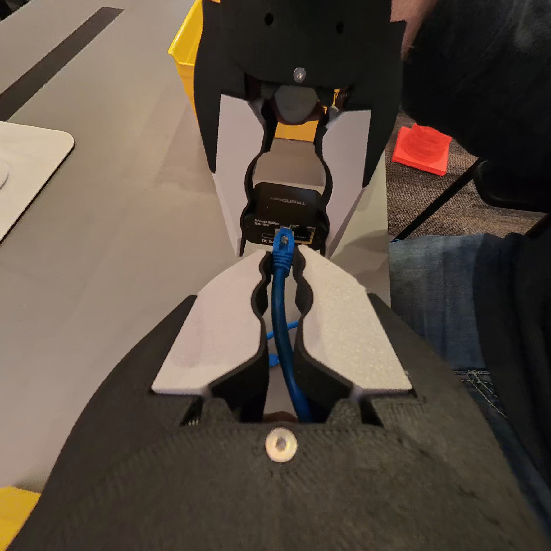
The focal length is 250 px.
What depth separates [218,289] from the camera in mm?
97

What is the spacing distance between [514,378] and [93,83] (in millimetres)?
715

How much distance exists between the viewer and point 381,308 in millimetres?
86

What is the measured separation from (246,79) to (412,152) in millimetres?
1541

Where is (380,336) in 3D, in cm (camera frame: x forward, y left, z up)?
(7.6, -3.2, -1.9)

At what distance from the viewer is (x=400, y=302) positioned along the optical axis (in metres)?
0.33

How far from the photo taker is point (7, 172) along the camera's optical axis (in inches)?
13.05

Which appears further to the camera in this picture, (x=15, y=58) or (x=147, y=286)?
(x=15, y=58)

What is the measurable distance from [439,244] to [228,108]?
1.219 feet

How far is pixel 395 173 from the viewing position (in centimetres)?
133.7

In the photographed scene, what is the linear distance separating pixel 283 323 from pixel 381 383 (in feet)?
0.16

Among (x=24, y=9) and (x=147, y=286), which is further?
(x=24, y=9)

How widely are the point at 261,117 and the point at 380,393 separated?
0.14m

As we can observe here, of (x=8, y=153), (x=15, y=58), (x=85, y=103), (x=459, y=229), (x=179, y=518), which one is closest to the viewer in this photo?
(x=179, y=518)

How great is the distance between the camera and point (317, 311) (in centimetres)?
8.6

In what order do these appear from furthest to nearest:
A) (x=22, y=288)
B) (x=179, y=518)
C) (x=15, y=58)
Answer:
(x=15, y=58), (x=22, y=288), (x=179, y=518)

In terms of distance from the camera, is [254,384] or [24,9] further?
[24,9]

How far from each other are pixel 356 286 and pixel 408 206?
1363 mm

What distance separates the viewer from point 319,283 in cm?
9.8

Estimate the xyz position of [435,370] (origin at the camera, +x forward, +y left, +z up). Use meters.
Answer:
(0.066, -0.043, -0.025)

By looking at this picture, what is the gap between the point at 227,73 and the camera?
0.389 ft

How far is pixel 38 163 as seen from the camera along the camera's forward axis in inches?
13.57

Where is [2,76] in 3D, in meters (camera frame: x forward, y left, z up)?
(0.427, 0.456, 0.334)
